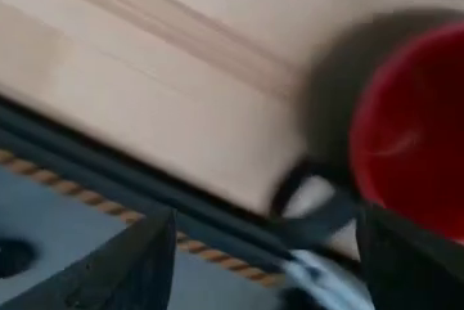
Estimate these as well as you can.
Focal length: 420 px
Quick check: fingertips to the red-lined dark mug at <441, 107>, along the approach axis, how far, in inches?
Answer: The approach depth from the fingertips to the red-lined dark mug at <441, 107> is about 5.6 inches.
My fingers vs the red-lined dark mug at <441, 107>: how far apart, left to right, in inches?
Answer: The left/right displacement of the red-lined dark mug at <441, 107> relative to the tool tip is 4.5 inches to the right.
